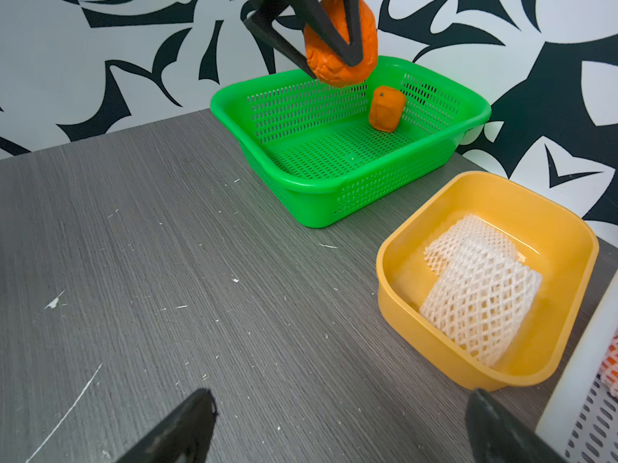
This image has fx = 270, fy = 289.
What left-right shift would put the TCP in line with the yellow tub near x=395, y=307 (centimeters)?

Maybe 4.3 centimeters right.

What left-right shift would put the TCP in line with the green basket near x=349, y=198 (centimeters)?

Maybe 0.3 centimeters right.

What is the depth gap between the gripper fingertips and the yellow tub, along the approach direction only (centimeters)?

It's 12.7 centimeters.

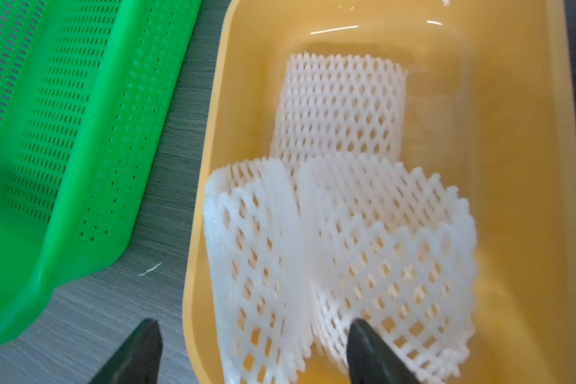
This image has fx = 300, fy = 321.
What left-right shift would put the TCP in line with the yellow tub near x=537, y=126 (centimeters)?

Maybe 12.4 centimeters right.

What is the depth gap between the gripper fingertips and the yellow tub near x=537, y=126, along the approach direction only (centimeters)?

It's 6.3 centimeters.

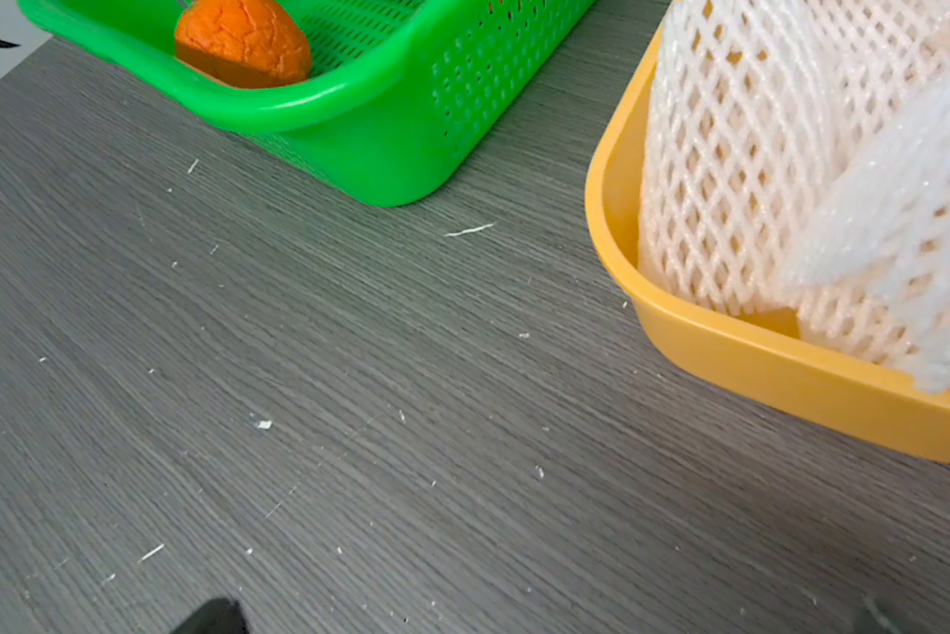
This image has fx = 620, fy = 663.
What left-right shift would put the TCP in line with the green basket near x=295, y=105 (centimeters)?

Maybe 8.9 centimeters left.

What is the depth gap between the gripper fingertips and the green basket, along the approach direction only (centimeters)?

It's 14.7 centimeters.

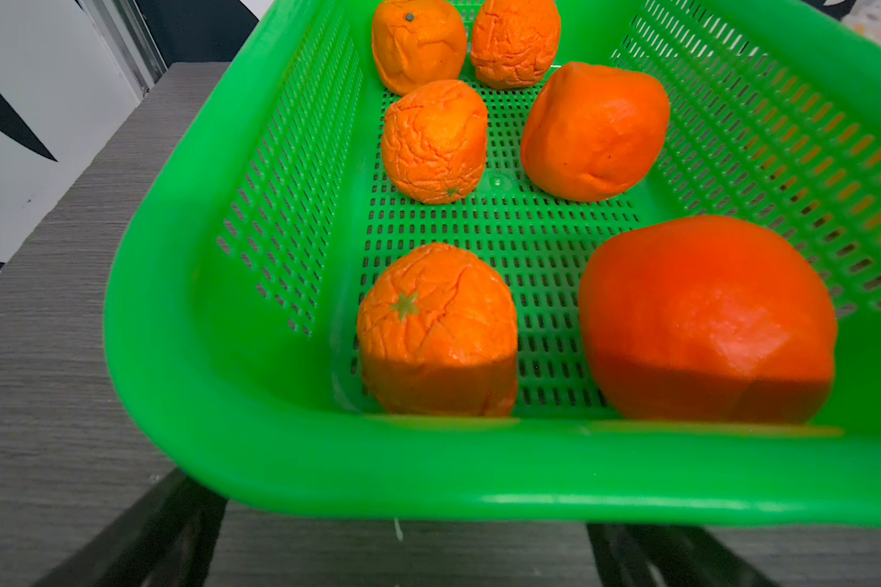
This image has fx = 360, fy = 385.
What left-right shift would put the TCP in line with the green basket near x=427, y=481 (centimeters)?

Maybe 0.5 centimeters right.

